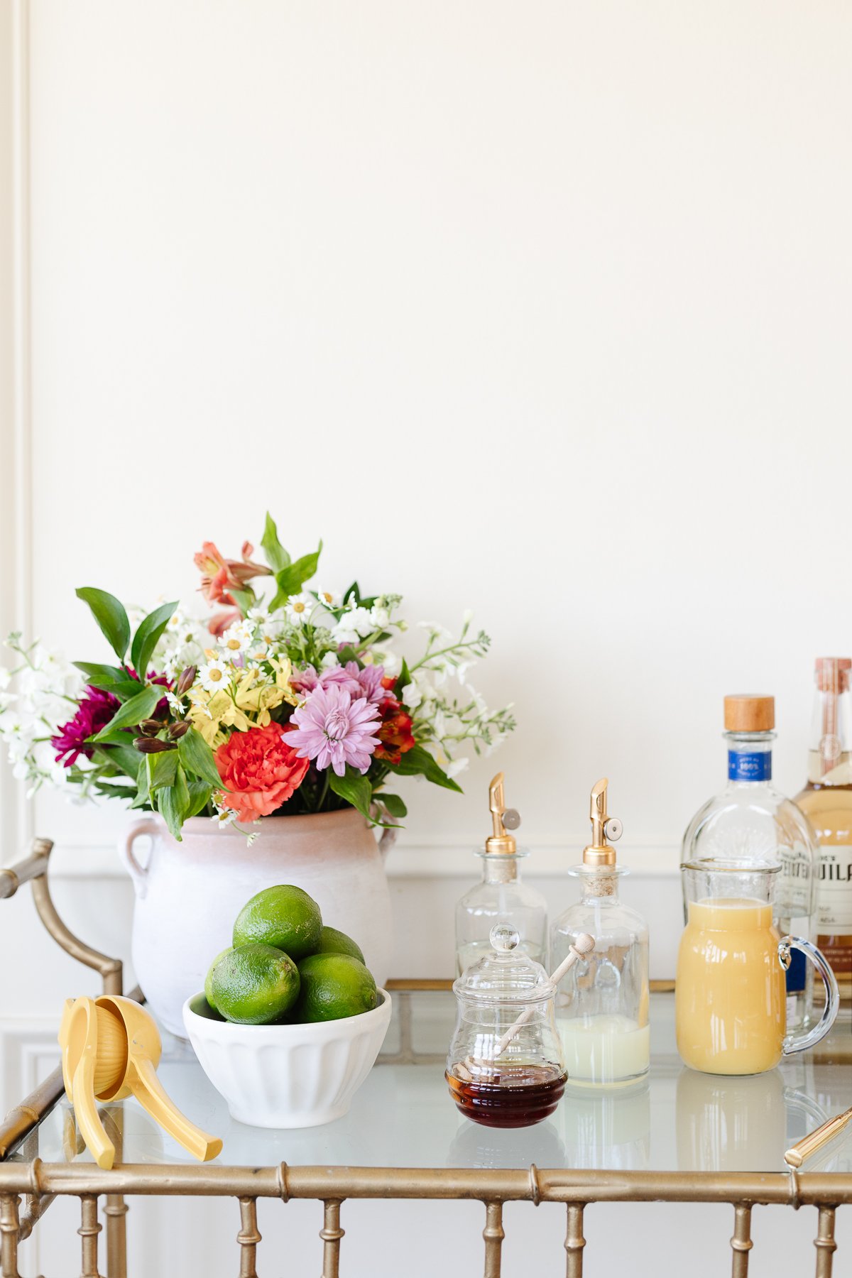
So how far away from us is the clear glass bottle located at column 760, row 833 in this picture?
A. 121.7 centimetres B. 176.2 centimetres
A
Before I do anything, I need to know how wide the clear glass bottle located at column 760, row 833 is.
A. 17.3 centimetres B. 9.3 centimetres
B
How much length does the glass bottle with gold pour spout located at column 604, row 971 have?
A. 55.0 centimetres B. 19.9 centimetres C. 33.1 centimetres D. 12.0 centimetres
B
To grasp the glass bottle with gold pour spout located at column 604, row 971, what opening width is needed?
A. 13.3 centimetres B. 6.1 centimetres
B
